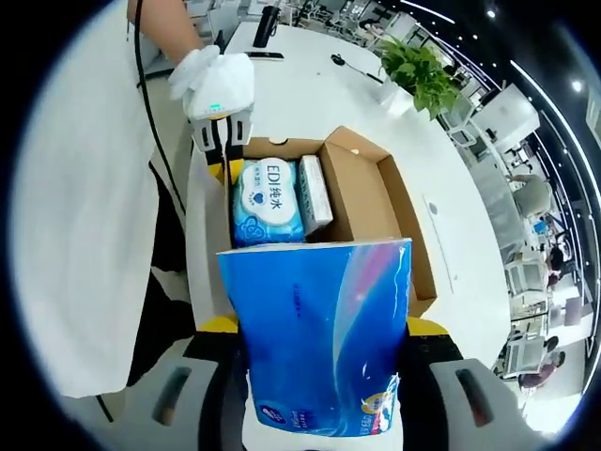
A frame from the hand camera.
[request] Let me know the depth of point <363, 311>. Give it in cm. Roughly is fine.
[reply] 8 cm from the camera.
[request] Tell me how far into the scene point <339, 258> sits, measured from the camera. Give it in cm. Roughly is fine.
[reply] Approximately 8 cm.
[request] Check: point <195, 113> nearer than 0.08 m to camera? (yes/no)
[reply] No.
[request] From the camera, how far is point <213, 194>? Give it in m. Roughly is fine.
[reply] The depth is 0.30 m.
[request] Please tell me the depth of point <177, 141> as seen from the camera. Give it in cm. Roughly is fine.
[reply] Maybe 107 cm.
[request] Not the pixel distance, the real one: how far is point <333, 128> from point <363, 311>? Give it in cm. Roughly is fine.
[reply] Around 49 cm, point to point.
